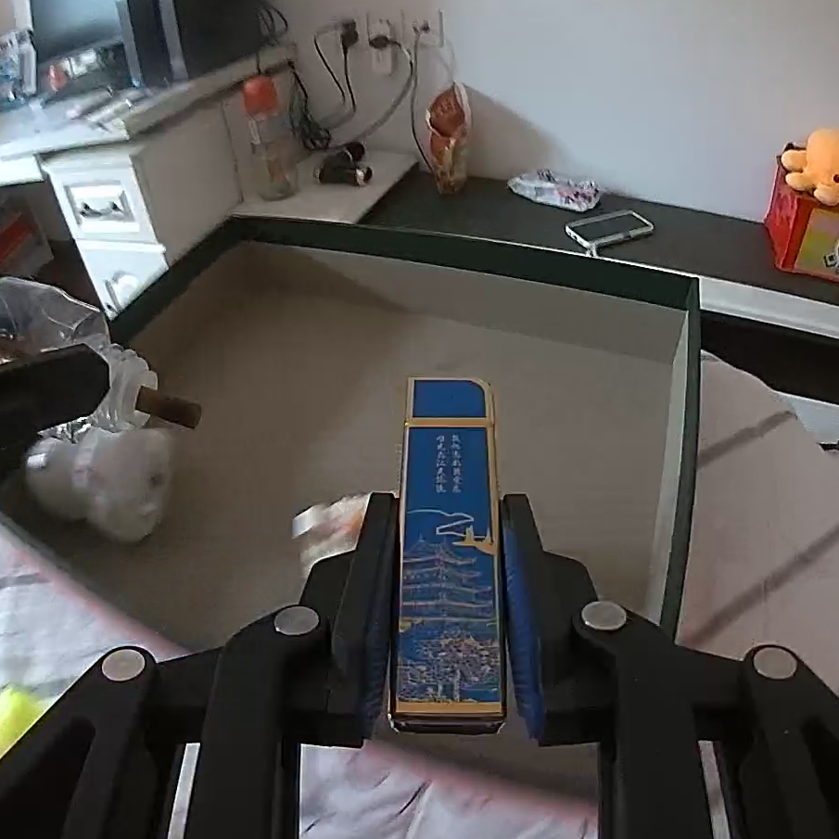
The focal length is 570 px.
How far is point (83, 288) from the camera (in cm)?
177.8
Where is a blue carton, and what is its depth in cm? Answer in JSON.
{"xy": [447, 673], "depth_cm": 8.1}
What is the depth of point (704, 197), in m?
1.100
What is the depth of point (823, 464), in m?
0.236
